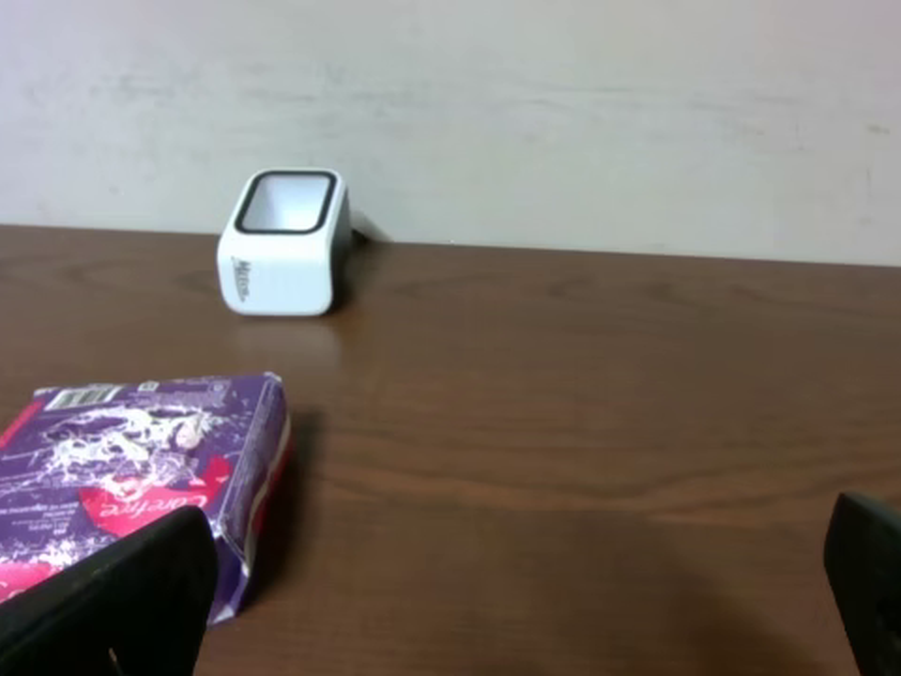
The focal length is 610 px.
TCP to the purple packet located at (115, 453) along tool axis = 14.6cm
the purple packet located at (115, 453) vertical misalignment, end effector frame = down: 8.6cm
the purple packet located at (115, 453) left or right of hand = left
